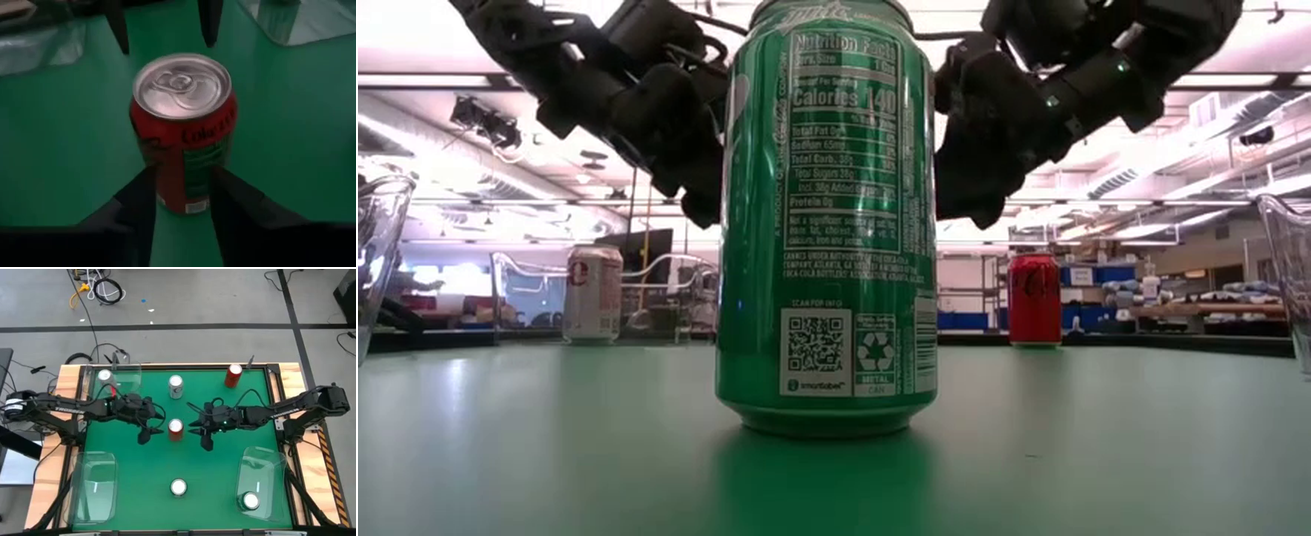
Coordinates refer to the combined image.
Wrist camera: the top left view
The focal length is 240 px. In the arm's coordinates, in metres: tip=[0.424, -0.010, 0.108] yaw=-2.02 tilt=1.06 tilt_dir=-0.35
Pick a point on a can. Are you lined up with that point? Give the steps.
Can: at (185, 133)
Where the gripper would land if lowered straight down: (189, 245)
Offset right in the image ≈ 0.005 m
Offset up in the image ≈ 0.025 m
Image right, in the arm's axes = (cos(yaw), sin(yaw)) = (cos(-2.02), sin(-2.02)) = (-0.434, -0.901)
Image up, in the arm's axes = (-sin(yaw), cos(yaw)) = (0.901, -0.434)
Move = offset right · image right + offset up · image up = 0.005 · (-0.434, -0.901) + 0.025 · (0.901, -0.434) = (0.020, -0.015) m
New position = tip + move = (0.424, -0.010) + (0.020, -0.015) = (0.444, -0.025) m
Distance to move = √(0.020² + (-0.015)²) = 0.025 m
Lined up (within 0.02 m)? 0.025 ≥ 0.02, so no
